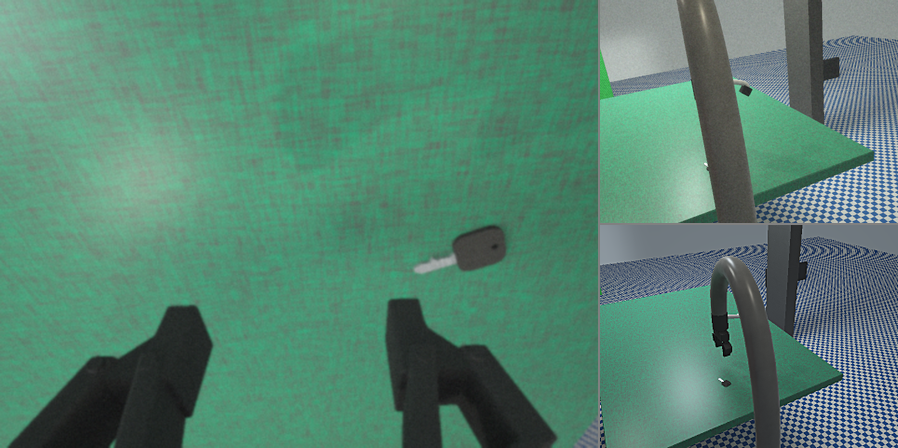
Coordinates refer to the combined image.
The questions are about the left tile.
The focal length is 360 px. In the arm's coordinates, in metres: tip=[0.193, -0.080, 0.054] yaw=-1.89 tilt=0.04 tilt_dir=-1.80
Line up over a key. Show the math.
Key: pixel (471, 251)
Where the gripper would land: (301, 212)
Error right in the picture ≈ 0.091 m
Error up in the picture ≈ -0.030 m
Picture right, in the arm's axes = (cos(yaw), sin(yaw)) = (cos(-1.89), sin(-1.89)) = (-0.314, -0.949)
Picture up, in the arm's axes = (-sin(yaw), cos(yaw)) = (0.949, -0.314)
Move = error right * picture right + error up * picture up = 0.091 * (-0.314, -0.949) + (-0.030) * (0.949, -0.314) = (-0.057, -0.077) m
New position = tip + move = (0.193, -0.080) + (-0.057, -0.077) = (0.136, -0.157) m
Length of the move = sqrt((-0.057)^2 + (-0.077)^2) = 0.096 m
Lined up before the move (within 0.02 m)? 0.096 >= 0.02, so no
